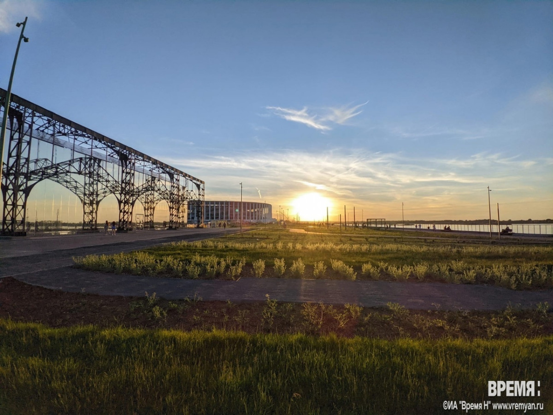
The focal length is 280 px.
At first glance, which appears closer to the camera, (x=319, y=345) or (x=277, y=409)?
(x=277, y=409)

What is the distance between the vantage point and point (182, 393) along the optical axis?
10.5ft

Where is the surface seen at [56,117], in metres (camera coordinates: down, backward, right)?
(-9.98, -31.33, -24.38)

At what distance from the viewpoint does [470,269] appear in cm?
1226

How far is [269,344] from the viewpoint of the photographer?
4.57 metres

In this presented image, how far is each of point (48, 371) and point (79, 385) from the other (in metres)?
0.66

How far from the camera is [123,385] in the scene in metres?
3.35

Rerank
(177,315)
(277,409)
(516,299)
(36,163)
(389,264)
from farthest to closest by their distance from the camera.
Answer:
(36,163)
(389,264)
(516,299)
(177,315)
(277,409)

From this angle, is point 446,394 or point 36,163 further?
point 36,163

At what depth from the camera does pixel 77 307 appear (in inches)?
270

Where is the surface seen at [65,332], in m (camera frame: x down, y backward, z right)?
(2.24, -5.06, -3.77)

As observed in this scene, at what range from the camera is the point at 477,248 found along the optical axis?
71.6 ft

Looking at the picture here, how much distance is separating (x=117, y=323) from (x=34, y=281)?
5.65 meters

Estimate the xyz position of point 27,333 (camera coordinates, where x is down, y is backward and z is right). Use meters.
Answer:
(2.25, -5.04, -4.43)

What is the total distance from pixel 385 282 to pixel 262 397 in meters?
7.87

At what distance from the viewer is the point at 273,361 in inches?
157

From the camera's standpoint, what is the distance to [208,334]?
4863mm

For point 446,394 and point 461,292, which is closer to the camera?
point 446,394

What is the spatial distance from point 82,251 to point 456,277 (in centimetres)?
1995

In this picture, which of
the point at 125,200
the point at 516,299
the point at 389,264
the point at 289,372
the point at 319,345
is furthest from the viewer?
the point at 125,200

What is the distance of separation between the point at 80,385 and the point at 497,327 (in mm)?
7074

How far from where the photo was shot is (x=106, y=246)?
20.7 metres

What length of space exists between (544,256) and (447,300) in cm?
1584
